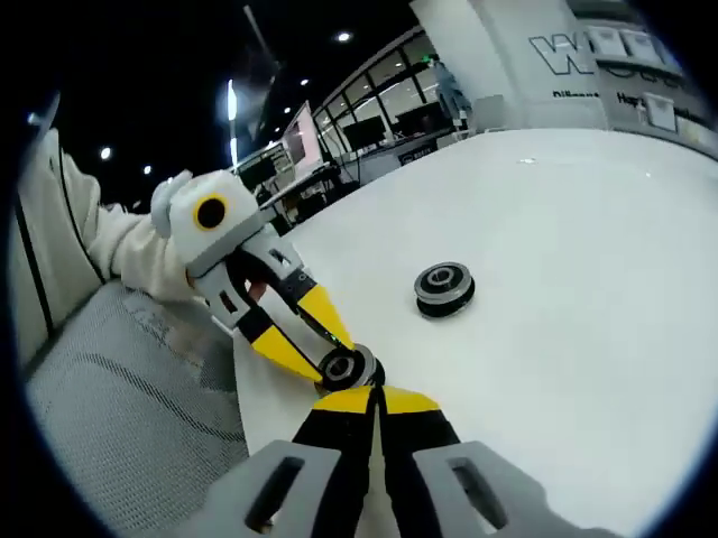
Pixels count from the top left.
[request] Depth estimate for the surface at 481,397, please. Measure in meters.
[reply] I'd say 0.100 meters.
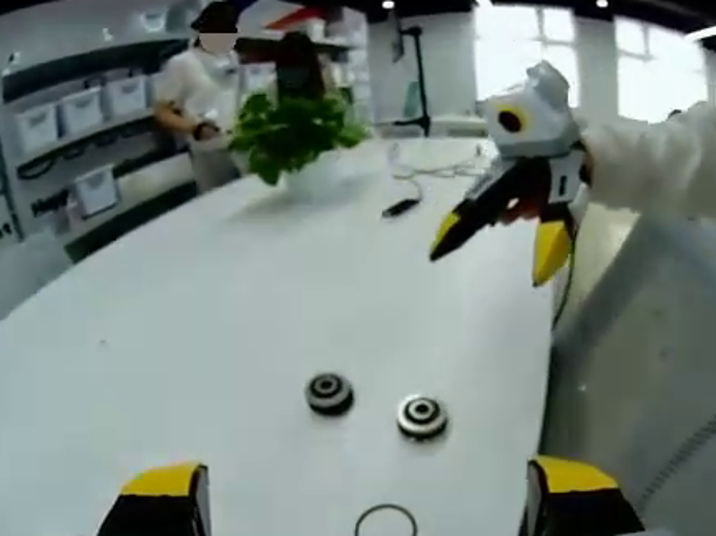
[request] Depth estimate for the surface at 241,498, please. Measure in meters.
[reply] I'd say 0.226 meters.
